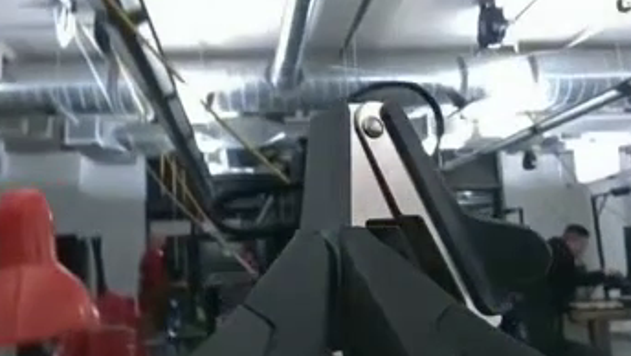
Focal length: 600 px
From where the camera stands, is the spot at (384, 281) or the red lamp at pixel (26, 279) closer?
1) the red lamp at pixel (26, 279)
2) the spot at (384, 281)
2)

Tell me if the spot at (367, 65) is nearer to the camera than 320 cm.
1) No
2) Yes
1)

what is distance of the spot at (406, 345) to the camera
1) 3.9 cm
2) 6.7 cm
2)

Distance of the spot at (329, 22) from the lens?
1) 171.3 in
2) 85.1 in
1)

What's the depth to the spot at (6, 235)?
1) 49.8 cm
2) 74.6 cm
1)

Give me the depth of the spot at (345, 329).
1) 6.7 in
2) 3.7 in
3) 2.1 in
2)

